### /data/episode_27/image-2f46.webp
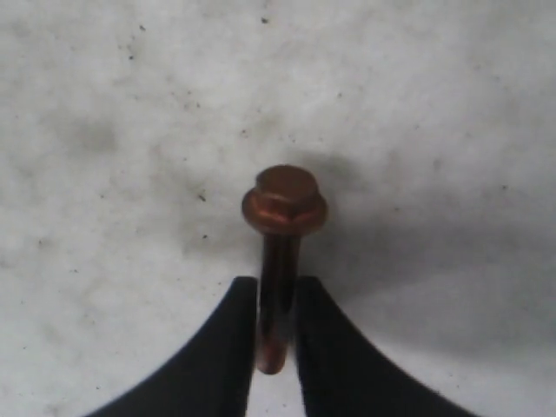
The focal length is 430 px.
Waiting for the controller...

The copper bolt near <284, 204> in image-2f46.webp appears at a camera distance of 0.096 m.
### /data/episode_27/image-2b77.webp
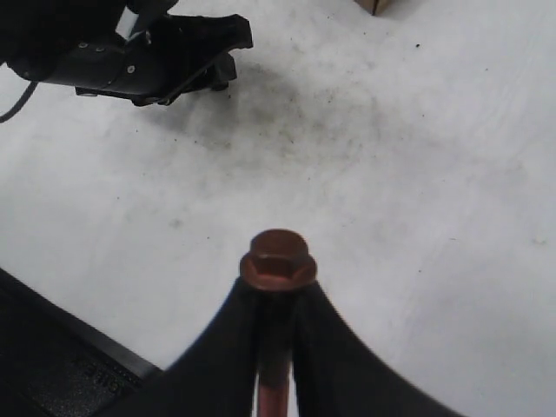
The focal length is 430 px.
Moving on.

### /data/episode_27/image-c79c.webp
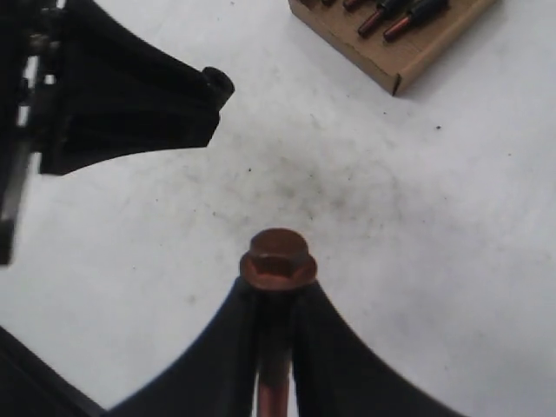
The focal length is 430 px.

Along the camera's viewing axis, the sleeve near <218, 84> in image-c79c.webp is 0.204 m out.
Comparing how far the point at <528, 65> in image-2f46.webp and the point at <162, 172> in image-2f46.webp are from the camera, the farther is the point at <162, 172> in image-2f46.webp.
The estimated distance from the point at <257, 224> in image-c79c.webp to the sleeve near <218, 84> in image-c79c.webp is 0.218 m.
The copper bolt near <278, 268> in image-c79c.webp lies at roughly 0.105 m from the camera.
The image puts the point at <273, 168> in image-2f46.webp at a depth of 0.103 m.
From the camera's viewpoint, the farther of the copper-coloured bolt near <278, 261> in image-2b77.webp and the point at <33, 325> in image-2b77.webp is the point at <33, 325> in image-2b77.webp.
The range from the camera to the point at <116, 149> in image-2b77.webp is 0.430 m.
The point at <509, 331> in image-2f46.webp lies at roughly 0.121 m from the camera.
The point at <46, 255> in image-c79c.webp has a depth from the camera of 0.438 m.
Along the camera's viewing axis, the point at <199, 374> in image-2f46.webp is 0.071 m out.
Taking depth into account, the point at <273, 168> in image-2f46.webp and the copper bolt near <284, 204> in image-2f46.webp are 0.012 m apart.
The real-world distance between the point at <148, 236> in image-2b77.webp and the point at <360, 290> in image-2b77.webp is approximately 0.203 m.
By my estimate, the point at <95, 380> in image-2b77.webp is 0.390 m from the camera.
